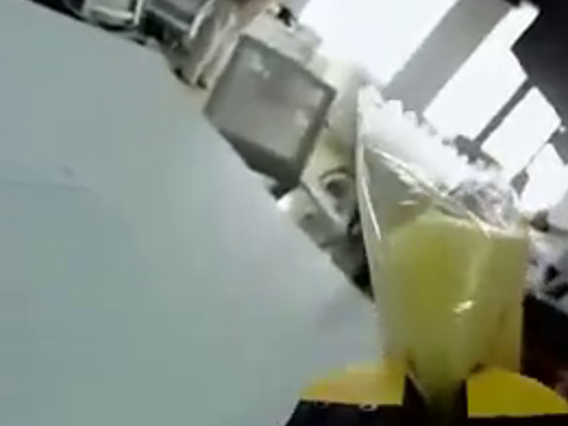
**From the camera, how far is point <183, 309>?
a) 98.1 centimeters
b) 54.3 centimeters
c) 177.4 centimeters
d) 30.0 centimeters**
b) 54.3 centimeters

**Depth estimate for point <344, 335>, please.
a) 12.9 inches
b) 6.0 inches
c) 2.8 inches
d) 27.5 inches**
d) 27.5 inches

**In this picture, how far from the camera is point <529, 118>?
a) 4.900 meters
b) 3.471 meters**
b) 3.471 meters

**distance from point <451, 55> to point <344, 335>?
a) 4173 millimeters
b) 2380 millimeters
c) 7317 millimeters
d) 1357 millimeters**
a) 4173 millimeters

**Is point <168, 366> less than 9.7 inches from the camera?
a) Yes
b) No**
b) No

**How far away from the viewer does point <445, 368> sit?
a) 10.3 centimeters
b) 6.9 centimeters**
a) 10.3 centimeters

